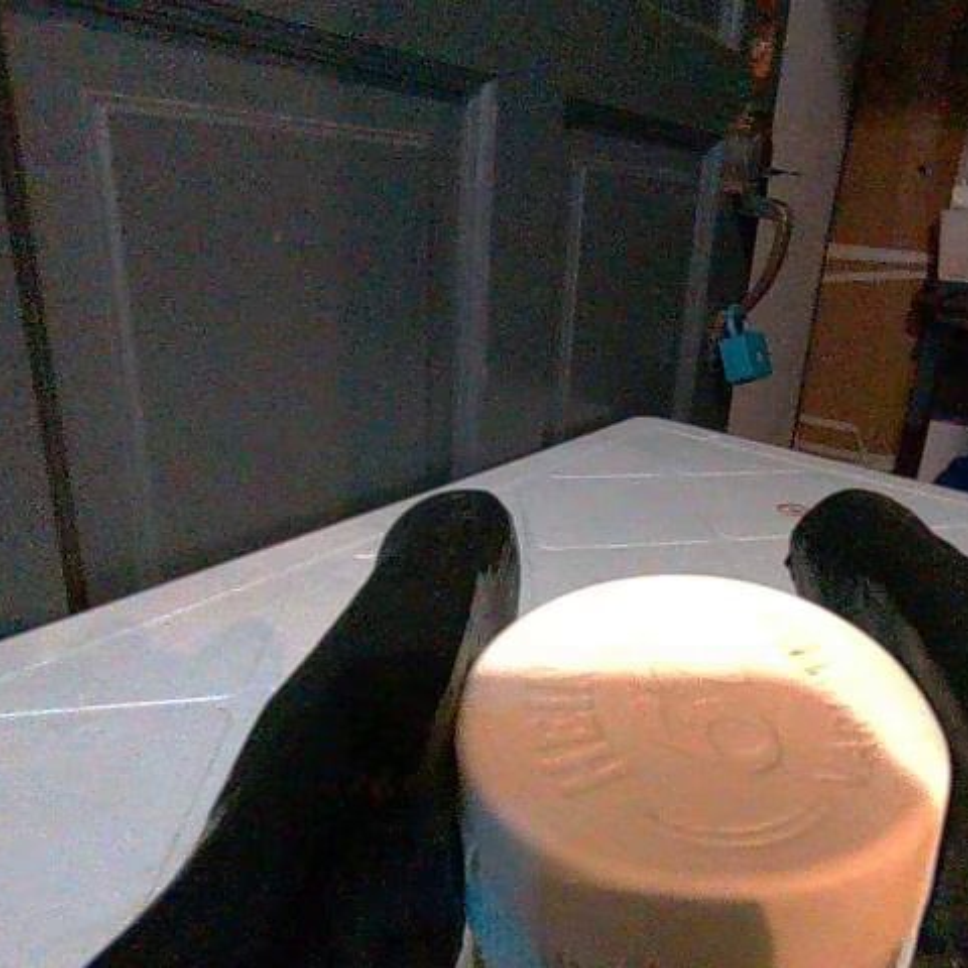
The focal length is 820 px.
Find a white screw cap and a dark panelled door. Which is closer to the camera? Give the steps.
White screw cap: at (700, 753), depth ≈ 6.2 cm
Dark panelled door: at (255, 303), depth ≈ 37.2 cm
Compare the depths: 6.2 < 37.2
Closer: white screw cap
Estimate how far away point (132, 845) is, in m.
0.217
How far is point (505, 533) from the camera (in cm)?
8.7
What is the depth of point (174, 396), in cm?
34.6
